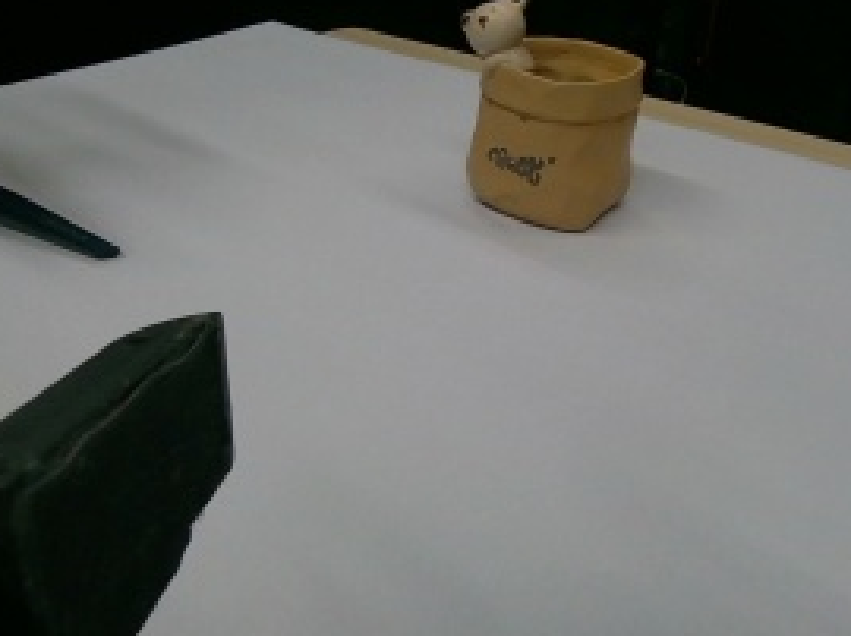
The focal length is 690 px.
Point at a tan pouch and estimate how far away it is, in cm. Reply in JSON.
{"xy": [546, 155], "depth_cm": 32.4}
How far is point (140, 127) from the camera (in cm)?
45.9
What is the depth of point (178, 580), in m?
0.187
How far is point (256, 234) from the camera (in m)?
0.344
